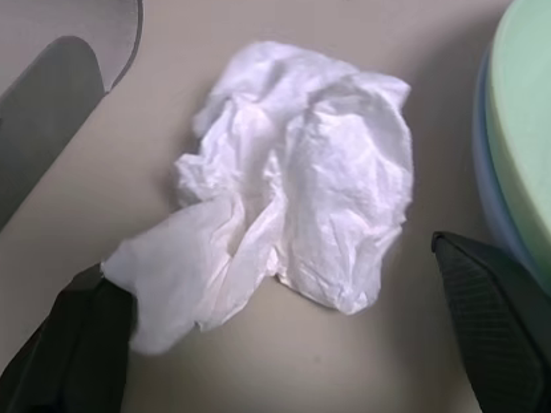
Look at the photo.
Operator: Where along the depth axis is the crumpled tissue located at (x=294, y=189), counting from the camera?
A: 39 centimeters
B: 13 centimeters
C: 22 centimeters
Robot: B
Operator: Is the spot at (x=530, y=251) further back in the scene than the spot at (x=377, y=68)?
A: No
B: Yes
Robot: A
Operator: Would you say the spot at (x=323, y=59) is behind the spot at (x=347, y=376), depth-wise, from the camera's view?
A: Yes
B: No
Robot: A
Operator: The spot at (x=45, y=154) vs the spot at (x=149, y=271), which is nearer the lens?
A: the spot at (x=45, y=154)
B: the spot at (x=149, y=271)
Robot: B
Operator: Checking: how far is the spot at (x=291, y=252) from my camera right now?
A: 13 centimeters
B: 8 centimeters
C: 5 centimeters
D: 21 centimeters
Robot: A
